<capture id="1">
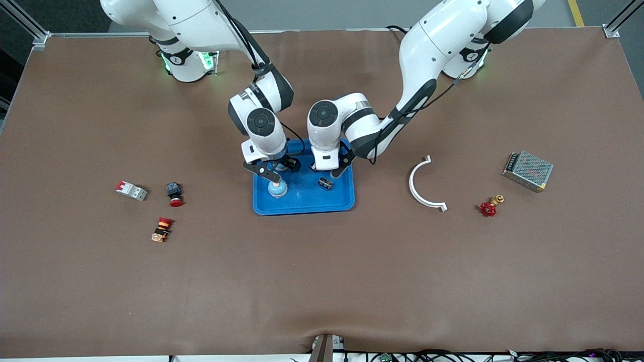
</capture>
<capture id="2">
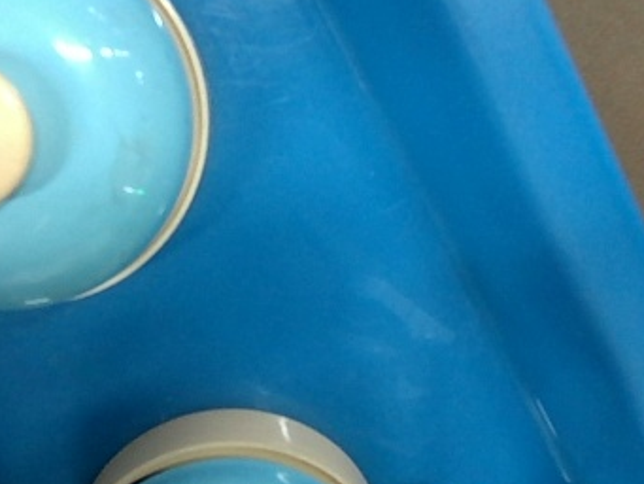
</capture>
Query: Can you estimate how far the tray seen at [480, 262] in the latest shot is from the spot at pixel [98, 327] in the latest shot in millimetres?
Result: ~74 millimeters
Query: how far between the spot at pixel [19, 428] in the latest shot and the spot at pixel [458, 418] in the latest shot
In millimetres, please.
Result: About 89 millimeters, straight-line.
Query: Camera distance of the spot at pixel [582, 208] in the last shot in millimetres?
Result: About 115 millimeters.
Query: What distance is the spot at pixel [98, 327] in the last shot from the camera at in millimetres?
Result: Around 139 millimeters.
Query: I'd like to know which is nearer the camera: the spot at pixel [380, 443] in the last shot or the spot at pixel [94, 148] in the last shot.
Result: I'd say the spot at pixel [94, 148] in the last shot.
